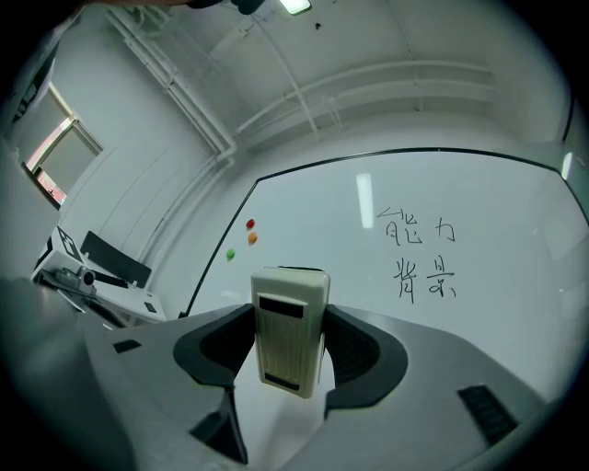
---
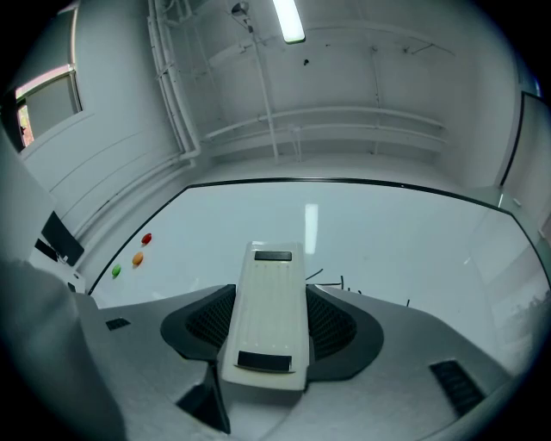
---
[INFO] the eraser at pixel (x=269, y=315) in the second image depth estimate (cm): 7.5
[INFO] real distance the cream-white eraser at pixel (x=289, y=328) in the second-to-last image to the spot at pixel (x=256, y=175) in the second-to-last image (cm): 194.8
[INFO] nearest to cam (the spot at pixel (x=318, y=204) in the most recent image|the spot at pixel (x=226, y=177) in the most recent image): spot at pixel (x=318, y=204) in the most recent image
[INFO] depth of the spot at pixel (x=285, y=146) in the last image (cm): 182.3
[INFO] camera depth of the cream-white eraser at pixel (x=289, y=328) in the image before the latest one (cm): 8.1
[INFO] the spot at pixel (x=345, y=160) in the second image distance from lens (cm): 142.7
